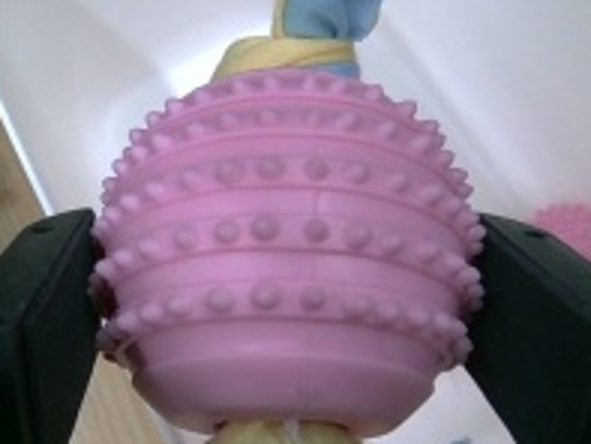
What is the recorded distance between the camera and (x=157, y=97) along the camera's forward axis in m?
0.314

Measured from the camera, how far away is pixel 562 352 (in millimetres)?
79

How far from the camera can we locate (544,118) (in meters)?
0.263

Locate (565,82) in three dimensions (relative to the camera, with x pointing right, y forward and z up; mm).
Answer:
(96, 245, 50)

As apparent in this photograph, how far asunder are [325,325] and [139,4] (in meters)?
0.248

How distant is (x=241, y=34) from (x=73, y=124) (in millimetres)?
100

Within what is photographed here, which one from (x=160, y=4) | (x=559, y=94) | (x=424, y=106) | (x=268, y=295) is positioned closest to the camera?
(x=268, y=295)

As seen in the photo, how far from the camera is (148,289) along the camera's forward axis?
78 mm

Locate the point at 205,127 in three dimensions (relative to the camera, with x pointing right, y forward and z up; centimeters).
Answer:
(-1.1, 8.1, 1.2)

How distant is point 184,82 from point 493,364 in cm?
25.6

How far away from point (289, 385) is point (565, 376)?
1.27 inches

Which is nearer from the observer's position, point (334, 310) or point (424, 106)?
point (334, 310)

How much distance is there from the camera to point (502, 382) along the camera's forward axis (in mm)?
91

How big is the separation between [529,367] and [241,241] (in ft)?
0.134

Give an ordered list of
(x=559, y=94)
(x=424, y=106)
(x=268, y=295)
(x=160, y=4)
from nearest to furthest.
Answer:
(x=268, y=295) < (x=559, y=94) < (x=160, y=4) < (x=424, y=106)

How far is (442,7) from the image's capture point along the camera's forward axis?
0.287m

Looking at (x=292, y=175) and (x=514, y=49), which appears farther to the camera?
(x=514, y=49)

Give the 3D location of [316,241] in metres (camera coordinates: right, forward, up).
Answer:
(0.002, 0.073, -0.002)

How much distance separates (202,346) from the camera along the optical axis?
0.240ft

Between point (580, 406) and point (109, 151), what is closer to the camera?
point (580, 406)

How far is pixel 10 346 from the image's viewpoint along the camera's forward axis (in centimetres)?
6.5

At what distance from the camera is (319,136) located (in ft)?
0.261
